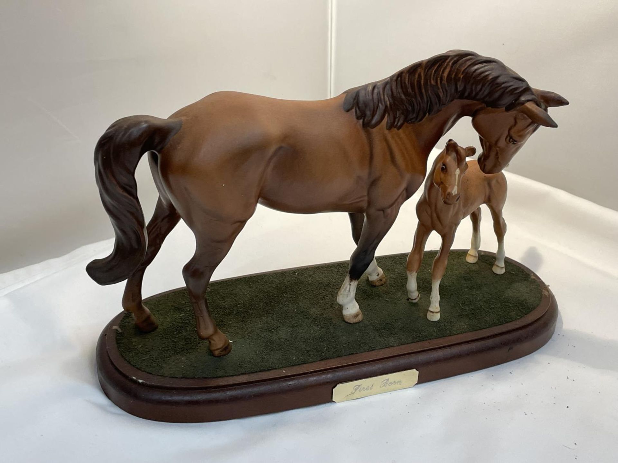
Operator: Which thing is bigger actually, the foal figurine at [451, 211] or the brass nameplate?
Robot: the foal figurine
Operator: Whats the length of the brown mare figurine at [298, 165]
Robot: 0.246 m
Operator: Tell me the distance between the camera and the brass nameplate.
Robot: 0.398 m
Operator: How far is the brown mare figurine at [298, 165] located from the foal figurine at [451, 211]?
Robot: 0.095 m
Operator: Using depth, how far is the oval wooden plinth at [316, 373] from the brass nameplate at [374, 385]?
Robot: 0.033 m
